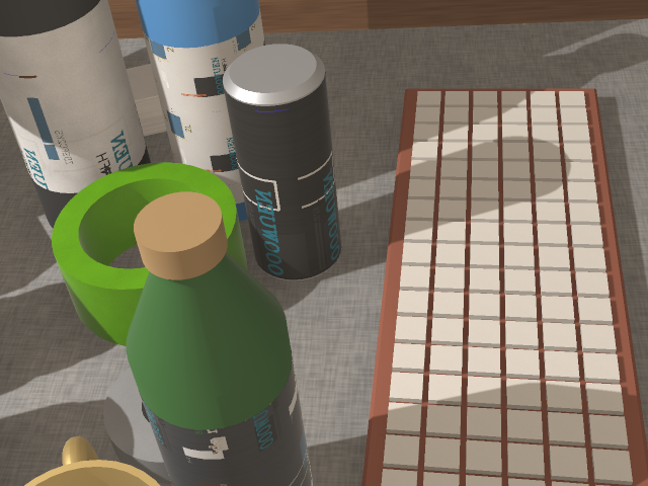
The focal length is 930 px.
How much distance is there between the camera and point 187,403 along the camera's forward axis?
0.329 m

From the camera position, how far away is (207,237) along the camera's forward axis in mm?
302

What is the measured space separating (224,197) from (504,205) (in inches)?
6.57

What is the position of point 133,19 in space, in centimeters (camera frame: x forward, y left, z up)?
(91.8, 19.1, 22.3)

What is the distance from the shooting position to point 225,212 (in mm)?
526

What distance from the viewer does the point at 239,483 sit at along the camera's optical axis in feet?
1.200

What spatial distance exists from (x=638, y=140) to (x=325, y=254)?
232 mm

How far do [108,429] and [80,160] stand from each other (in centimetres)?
17.1

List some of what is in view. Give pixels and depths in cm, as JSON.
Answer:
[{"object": "bottle", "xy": [213, 355], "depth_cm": 32.2}, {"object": "can", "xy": [285, 159], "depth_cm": 48.1}, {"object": "keyboard", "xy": [504, 301], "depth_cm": 50.6}]

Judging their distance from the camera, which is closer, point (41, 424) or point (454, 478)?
point (454, 478)

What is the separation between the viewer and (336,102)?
67.6 cm

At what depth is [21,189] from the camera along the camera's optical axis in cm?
63.3

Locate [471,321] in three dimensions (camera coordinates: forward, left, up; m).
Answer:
(0.494, -0.078, -0.041)

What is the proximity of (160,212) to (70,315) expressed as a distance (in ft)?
0.834

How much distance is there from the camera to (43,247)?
0.588 meters

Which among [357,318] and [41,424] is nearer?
[41,424]

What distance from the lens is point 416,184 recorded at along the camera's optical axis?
1.893 feet
